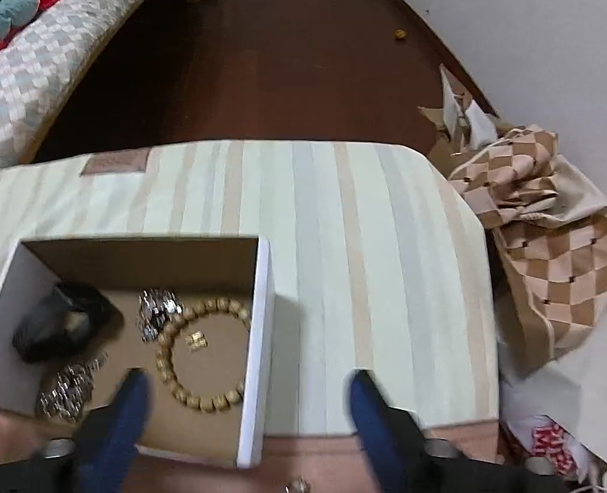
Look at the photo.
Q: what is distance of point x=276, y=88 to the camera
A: About 115.9 centimetres
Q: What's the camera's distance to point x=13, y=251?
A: About 19.5 centimetres
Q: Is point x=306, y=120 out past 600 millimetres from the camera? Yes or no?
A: Yes
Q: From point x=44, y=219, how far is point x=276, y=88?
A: About 101.5 centimetres
